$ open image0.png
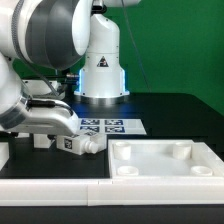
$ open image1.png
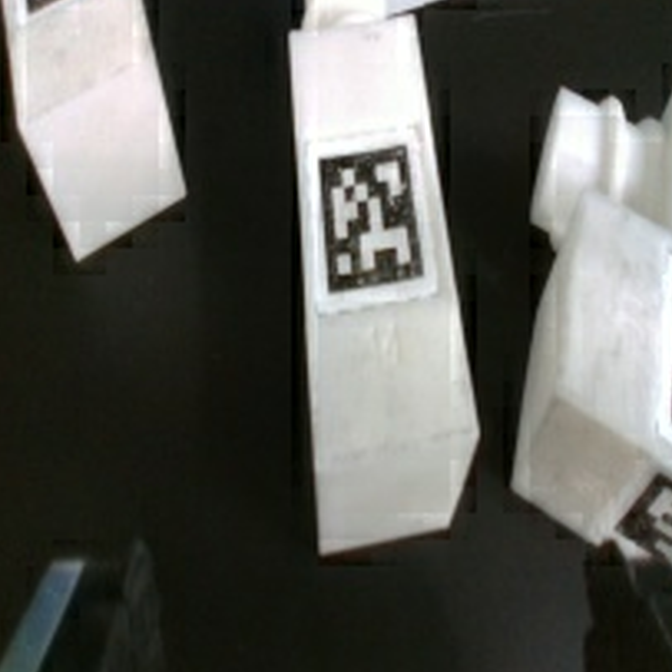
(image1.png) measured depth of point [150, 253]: 141 millimetres
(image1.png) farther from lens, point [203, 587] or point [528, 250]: point [528, 250]
